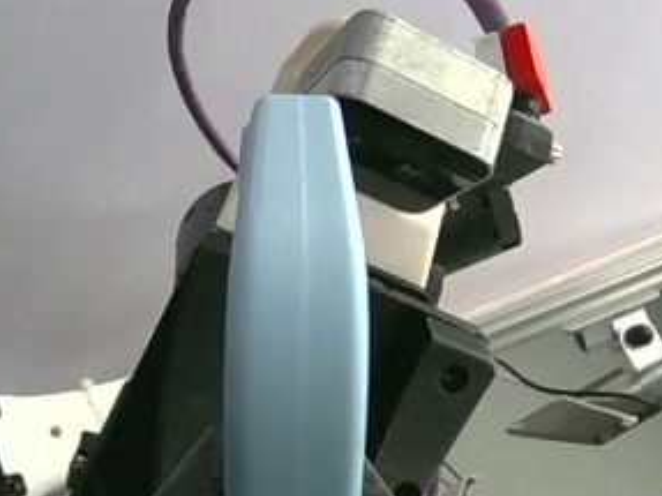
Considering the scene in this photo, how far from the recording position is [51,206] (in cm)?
72.7

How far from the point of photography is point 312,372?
0.085m

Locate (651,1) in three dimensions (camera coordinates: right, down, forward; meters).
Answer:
(0.256, -0.195, 0.753)

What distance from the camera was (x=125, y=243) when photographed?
2.490 ft

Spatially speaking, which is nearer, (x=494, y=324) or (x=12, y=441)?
(x=12, y=441)

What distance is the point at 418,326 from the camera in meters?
0.229

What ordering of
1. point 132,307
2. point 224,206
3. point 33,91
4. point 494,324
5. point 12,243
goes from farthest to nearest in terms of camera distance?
point 494,324 → point 132,307 → point 12,243 → point 33,91 → point 224,206

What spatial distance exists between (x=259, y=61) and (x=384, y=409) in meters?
0.517

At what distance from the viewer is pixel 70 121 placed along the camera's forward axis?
693mm

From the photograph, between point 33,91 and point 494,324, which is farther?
point 494,324

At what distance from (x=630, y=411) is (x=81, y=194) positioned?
18.44 inches

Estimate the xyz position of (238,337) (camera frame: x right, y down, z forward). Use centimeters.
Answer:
(-0.9, 0.9, 8.7)

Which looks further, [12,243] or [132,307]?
[132,307]

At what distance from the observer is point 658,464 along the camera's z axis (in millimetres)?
3222

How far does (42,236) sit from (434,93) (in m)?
0.595

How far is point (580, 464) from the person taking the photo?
129.39 inches

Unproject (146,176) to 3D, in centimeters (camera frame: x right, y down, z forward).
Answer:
(-14.9, -5.6, 73.2)

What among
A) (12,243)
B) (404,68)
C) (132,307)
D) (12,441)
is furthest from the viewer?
(132,307)

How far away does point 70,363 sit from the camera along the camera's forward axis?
81.1cm

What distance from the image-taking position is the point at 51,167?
70.9 centimetres

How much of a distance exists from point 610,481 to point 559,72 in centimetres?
275.1

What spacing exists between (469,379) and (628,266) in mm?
692
